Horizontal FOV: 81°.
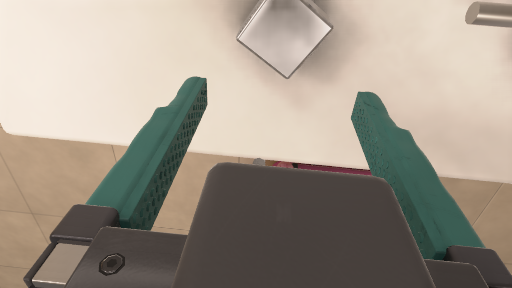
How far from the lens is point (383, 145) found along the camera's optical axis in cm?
11.9

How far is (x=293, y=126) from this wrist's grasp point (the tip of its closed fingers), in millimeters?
154

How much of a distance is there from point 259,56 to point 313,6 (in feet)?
0.177

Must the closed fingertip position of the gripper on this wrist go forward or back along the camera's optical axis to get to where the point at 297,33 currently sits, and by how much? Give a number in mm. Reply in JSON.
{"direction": "forward", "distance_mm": 61}

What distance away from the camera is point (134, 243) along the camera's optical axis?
6.2 centimetres

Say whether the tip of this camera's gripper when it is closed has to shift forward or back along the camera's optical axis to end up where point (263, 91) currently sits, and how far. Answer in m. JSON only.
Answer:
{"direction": "forward", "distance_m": 0.132}

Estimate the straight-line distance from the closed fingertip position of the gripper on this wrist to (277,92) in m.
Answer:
0.134

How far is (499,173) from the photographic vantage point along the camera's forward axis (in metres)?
0.331

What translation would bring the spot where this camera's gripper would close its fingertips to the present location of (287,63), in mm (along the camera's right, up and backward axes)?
(12, 39, -75)

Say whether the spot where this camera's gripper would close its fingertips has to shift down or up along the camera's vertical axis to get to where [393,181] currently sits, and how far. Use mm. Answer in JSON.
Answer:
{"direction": "down", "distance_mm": 39}

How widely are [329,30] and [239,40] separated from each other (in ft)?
0.225

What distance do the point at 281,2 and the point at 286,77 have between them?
57mm

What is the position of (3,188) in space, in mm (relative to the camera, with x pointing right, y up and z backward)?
(-1384, -244, -1644)

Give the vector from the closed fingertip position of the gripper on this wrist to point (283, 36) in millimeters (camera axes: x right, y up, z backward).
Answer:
(8, 57, -63)

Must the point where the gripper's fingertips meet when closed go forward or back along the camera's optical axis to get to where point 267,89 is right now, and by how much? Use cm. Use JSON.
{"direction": "forward", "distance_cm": 13.0}

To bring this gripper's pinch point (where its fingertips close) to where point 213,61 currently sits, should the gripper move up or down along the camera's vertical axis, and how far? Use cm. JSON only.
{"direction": "up", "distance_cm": 5.3}

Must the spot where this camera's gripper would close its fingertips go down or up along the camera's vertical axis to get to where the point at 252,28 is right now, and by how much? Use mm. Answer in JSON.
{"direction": "up", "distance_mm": 62}

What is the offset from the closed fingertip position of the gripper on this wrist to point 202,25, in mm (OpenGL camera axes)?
(-61, 80, -100)

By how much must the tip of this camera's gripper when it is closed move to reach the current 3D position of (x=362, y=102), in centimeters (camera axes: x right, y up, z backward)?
(4.0, -0.5, 1.6)

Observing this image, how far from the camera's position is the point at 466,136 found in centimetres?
30.8
